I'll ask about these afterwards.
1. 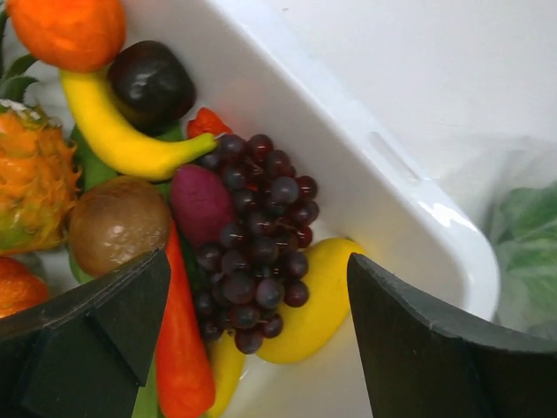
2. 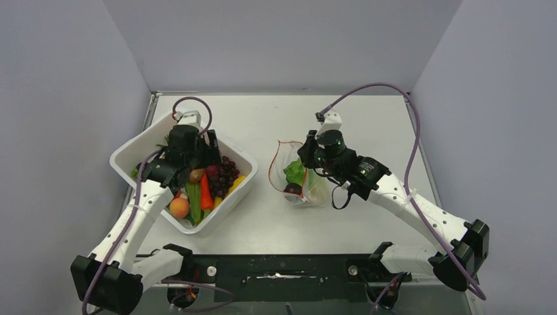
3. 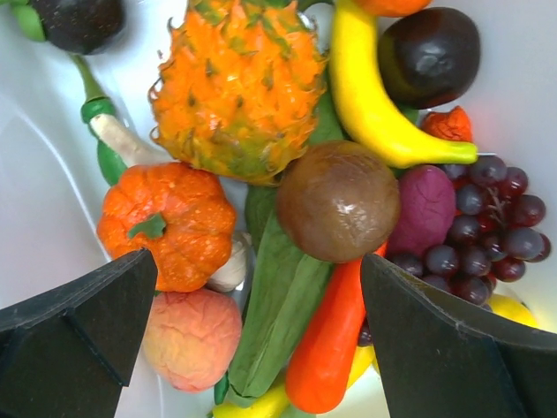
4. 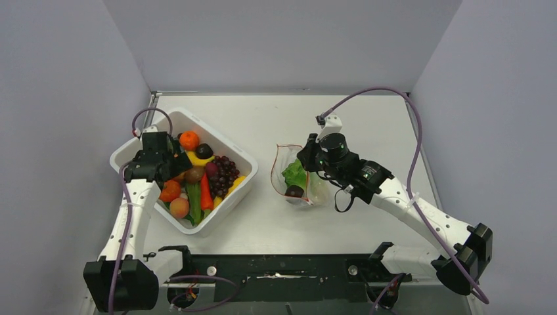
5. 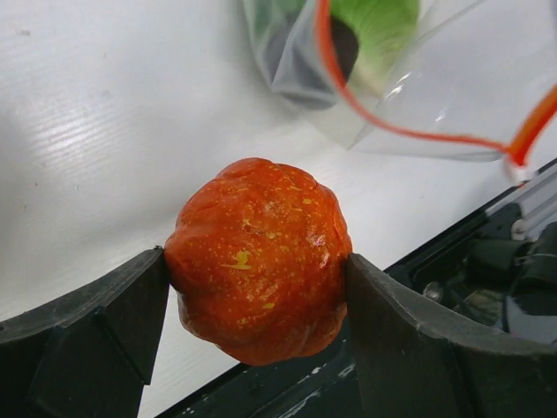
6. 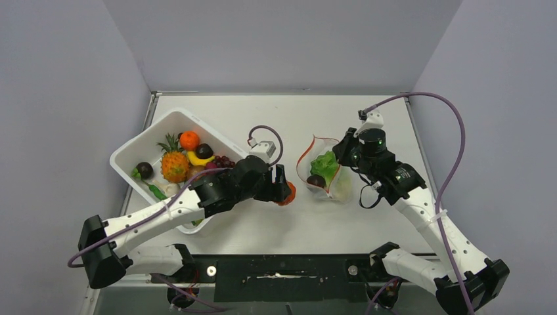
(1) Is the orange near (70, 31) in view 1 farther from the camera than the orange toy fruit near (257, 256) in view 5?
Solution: yes
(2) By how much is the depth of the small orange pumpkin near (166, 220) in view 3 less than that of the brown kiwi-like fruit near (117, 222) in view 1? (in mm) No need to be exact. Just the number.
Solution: 32
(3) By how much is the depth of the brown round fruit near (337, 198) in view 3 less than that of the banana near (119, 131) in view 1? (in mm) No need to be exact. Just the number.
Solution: 60
